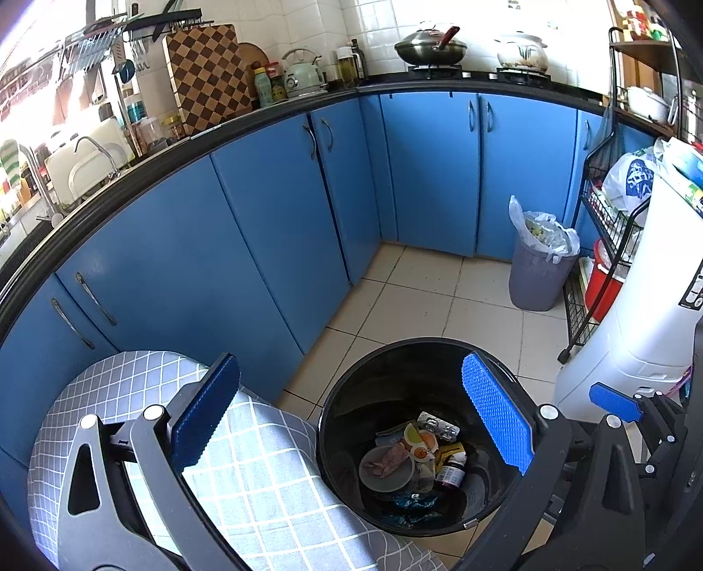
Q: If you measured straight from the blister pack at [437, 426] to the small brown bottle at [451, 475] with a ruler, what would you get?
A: About 89 millimetres.
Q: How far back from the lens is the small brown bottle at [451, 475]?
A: About 325 millimetres.
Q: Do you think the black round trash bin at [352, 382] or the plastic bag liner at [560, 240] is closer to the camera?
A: The black round trash bin.
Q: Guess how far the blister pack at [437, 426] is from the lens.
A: About 376 millimetres.
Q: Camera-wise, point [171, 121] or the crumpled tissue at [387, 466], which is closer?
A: The crumpled tissue at [387, 466].
